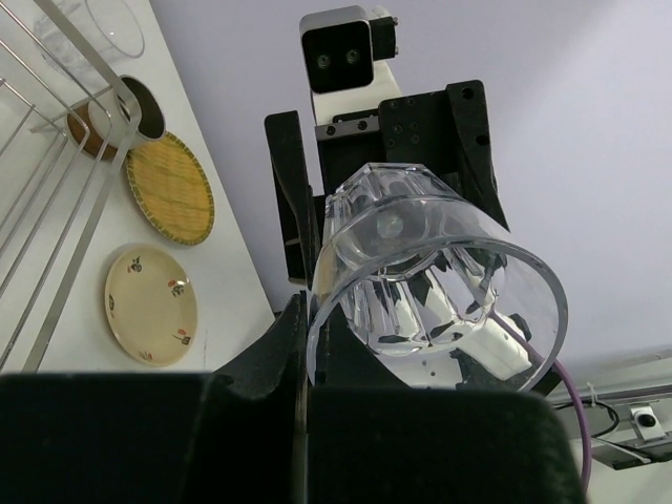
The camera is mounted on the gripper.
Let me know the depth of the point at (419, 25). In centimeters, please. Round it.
About 66 cm from the camera.
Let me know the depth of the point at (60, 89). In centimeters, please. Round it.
About 47 cm from the camera.
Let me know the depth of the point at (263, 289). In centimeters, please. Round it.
About 82 cm from the camera.
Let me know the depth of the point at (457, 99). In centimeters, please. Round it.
About 23 cm from the camera.
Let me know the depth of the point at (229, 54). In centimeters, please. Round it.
About 74 cm from the camera.
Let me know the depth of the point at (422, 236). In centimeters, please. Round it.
About 11 cm from the camera.
